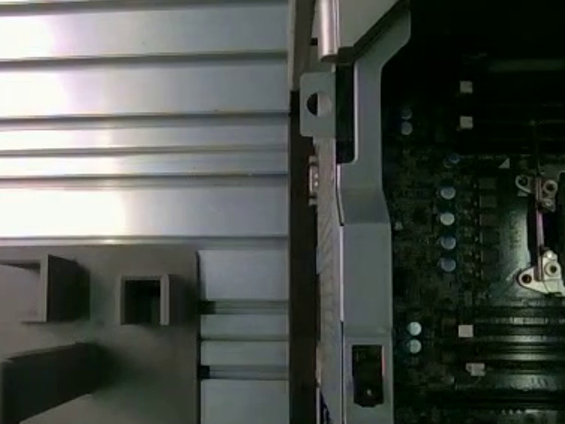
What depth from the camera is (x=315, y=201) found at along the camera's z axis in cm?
34.2

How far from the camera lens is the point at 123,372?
349 mm

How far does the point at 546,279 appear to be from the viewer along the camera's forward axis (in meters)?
0.338

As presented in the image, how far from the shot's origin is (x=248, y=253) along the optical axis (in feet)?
1.197

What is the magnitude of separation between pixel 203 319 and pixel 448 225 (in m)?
0.155

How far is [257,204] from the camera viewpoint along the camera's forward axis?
36.9 centimetres

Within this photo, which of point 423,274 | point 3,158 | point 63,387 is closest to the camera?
point 63,387

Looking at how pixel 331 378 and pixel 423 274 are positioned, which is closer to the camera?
pixel 331 378

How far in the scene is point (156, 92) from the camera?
15.02 inches

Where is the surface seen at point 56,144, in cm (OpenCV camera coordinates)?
(-14.7, -4.4, 37.7)

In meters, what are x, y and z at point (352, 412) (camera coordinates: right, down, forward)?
(0.023, 0.065, 0.189)

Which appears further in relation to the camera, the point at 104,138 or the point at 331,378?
the point at 104,138

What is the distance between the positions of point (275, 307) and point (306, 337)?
32 millimetres

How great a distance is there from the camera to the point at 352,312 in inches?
7.61

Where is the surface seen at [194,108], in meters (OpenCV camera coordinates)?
(-0.057, -0.065, 0.379)

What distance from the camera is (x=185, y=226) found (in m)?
0.367

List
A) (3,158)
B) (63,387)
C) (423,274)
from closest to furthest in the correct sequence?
(63,387) < (423,274) < (3,158)

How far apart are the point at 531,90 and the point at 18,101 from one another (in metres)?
0.316

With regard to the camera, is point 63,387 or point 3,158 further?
point 3,158

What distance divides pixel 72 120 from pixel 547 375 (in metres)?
0.324

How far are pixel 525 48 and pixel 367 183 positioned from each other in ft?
0.564

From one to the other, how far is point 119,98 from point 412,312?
0.226 m

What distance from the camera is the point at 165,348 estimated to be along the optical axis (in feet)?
1.155
